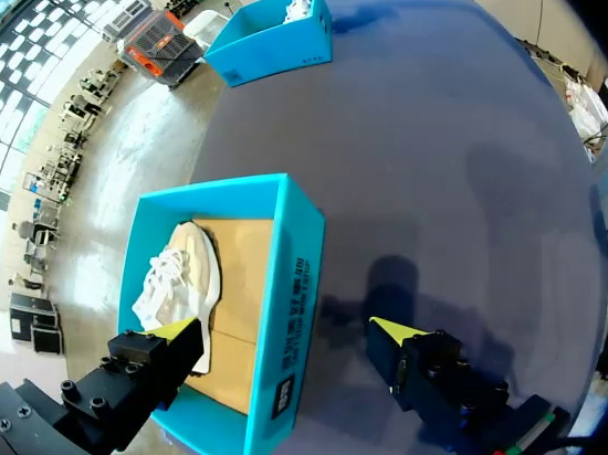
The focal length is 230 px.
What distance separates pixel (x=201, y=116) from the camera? about 77.0 inches
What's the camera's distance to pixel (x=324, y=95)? about 17.4 inches
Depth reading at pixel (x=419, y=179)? about 12.9 inches
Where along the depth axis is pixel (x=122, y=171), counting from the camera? about 93.9 inches
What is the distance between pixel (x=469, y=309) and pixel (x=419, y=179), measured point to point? about 8.2 inches
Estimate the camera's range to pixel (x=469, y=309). about 9.9 inches
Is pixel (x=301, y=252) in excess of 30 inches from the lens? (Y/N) N
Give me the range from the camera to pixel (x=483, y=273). about 10.1 inches
